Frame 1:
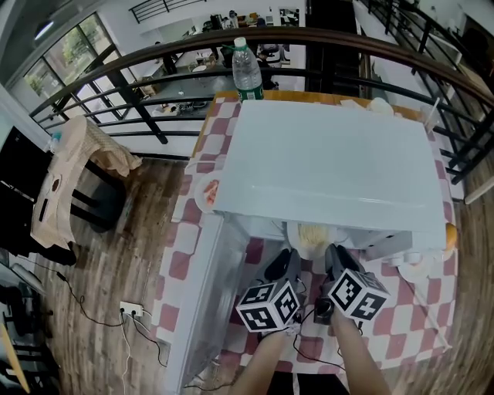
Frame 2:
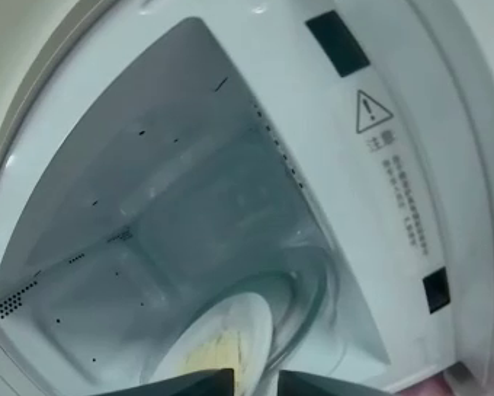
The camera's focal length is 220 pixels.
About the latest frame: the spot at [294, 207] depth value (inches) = 13
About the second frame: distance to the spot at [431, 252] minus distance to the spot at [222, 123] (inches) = -7
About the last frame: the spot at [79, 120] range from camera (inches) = 3
